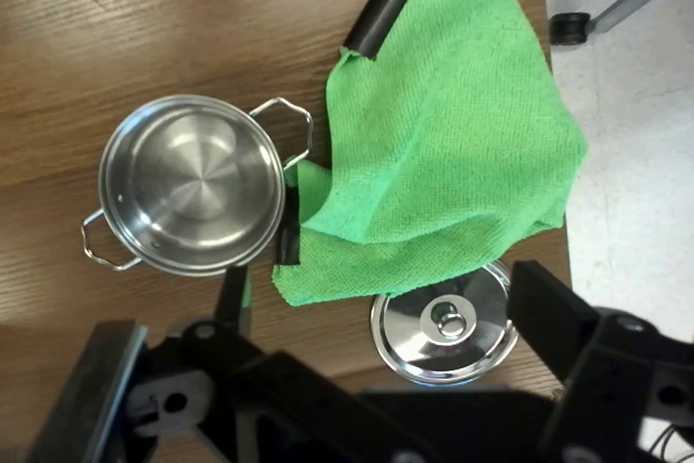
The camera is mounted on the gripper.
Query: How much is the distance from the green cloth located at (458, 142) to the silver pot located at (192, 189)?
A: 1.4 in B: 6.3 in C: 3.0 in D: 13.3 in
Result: B
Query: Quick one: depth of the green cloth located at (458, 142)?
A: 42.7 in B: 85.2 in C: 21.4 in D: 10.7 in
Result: D
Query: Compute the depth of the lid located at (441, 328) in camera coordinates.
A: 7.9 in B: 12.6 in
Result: B
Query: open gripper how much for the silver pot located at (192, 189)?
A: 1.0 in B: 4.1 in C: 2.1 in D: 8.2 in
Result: B
